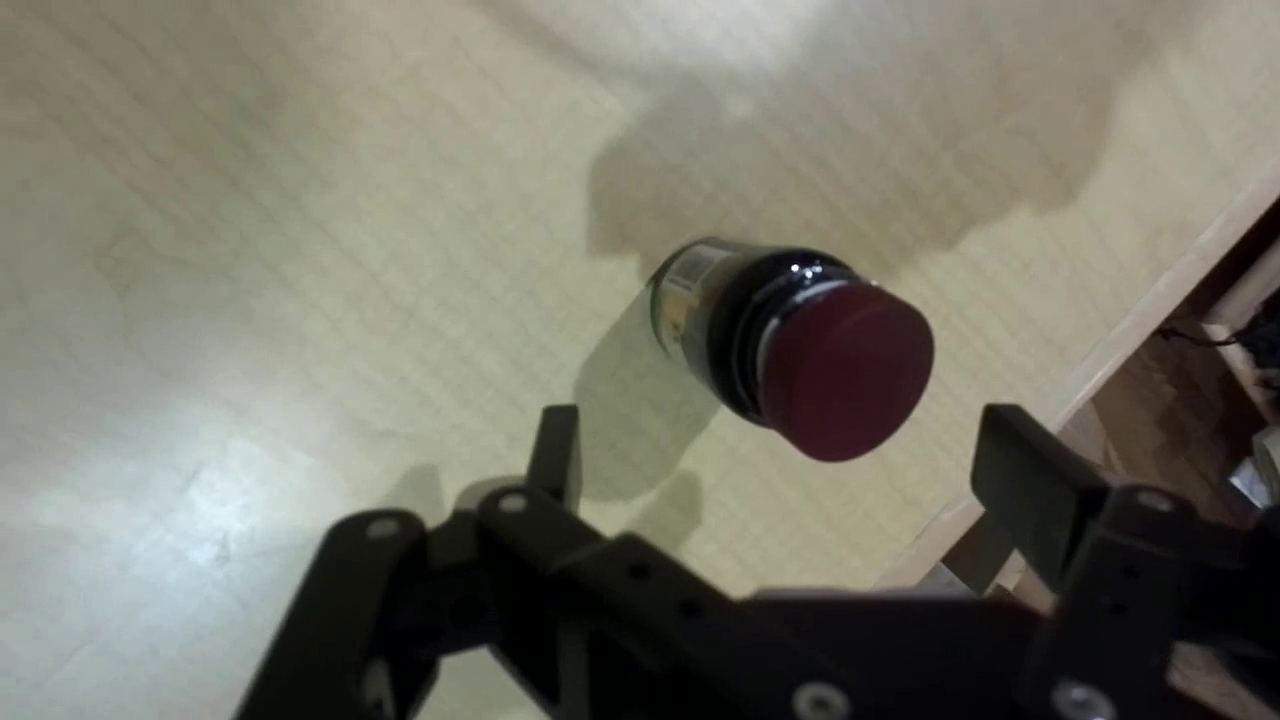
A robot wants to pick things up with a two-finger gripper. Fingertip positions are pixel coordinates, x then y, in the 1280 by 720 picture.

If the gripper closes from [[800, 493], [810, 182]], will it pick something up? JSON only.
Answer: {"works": true}

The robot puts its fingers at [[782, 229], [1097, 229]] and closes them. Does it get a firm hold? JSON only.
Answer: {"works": false, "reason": "slips"}

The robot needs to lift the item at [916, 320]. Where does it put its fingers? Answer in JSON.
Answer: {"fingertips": [[732, 461], [849, 221]]}

